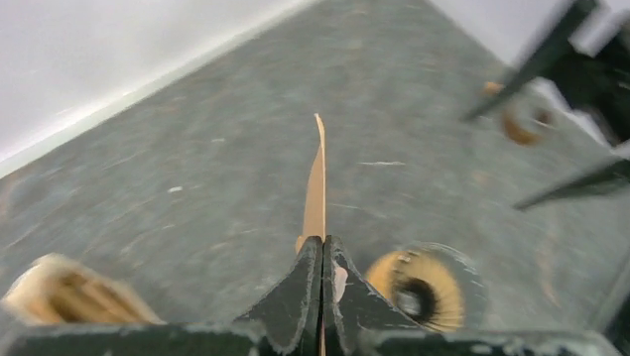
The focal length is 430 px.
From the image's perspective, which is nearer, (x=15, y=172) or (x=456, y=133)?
(x=15, y=172)

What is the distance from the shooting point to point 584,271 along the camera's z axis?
25.71 inches

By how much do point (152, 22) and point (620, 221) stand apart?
808 millimetres

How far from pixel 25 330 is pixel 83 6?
0.377 m

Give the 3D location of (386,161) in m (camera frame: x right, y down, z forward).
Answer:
(0.113, -0.026, 0.677)

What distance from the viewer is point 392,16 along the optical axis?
32.82 inches

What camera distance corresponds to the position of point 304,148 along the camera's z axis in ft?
2.169

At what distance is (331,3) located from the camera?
817mm

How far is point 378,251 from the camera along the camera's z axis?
60.6 centimetres

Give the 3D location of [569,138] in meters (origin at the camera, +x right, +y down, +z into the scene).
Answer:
(0.472, -0.073, 0.776)

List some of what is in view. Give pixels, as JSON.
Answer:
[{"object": "filter", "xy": [315, 182]}]

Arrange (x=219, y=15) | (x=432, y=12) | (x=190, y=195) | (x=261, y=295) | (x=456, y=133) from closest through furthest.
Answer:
(x=261, y=295) → (x=190, y=195) → (x=219, y=15) → (x=456, y=133) → (x=432, y=12)

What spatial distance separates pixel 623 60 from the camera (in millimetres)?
287

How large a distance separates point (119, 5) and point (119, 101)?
145 millimetres

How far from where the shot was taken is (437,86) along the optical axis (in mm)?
772

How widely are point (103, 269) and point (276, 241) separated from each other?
0.707 ft

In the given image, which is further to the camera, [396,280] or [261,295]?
[261,295]

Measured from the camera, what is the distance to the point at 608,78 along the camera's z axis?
0.299m
